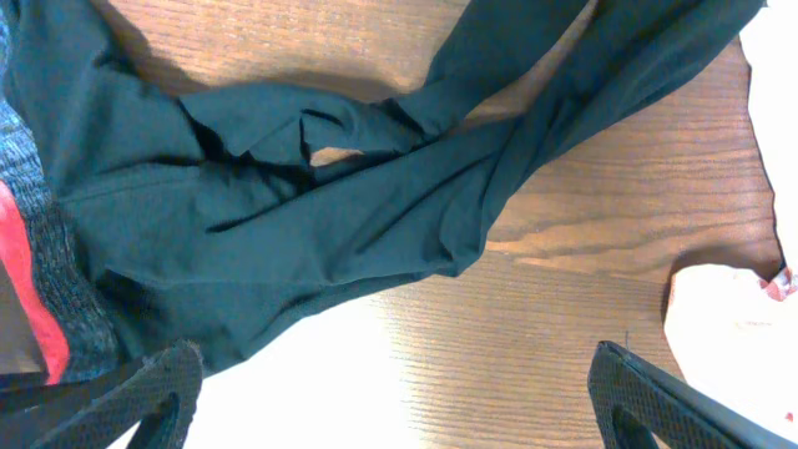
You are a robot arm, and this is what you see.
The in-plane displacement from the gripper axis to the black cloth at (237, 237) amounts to 0.112 m to the left and 0.056 m down.
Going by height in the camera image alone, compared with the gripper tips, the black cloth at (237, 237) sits higher.
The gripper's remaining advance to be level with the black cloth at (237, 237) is 0.181 m.
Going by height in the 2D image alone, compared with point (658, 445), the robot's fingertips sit higher.
